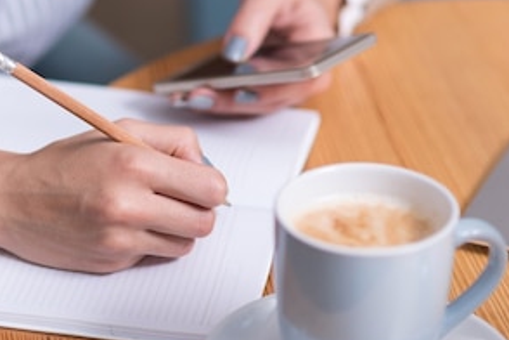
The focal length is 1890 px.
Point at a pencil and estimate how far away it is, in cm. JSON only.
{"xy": [68, 101], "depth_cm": 102.1}
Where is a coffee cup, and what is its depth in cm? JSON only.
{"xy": [371, 283], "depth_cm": 84.3}
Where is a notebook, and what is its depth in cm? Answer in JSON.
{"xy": [132, 290], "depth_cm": 100.2}
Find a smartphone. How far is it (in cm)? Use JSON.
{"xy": [269, 65], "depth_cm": 121.3}
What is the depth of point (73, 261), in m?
1.017
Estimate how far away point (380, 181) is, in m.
0.899
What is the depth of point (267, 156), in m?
1.135
